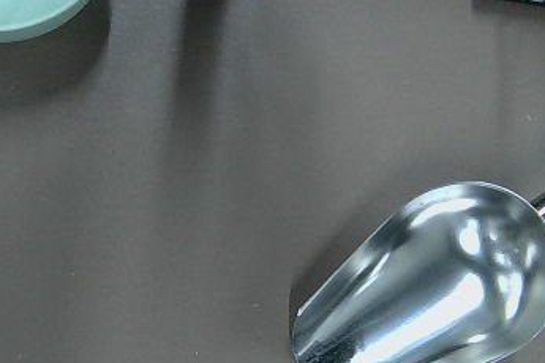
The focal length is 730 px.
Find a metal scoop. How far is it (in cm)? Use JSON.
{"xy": [451, 286], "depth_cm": 40.4}
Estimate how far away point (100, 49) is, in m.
0.433
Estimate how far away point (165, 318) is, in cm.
41.4
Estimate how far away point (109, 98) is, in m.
0.429
